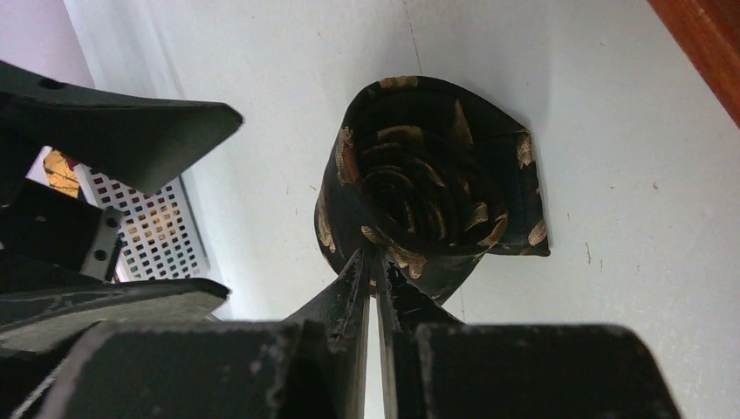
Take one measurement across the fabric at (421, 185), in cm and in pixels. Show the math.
Physical size ≈ 9.7 cm
Opposite edges: (328, 158), (543, 222)
Apparent size = √((543 − 328)² + (222 − 158)²) = 224 px
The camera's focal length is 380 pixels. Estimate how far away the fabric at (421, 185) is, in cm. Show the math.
Distance = focal length × physical size ÷ apparent size = 380 × 9.7 ÷ 224 = 16.5 cm
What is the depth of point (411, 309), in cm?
8.5
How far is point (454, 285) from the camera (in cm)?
16.0
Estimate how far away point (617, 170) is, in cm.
14.1
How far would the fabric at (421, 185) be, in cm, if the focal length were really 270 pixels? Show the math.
Distance = focal length × physical size ÷ apparent size = 270 × 9.7 ÷ 224 = 11.7 cm
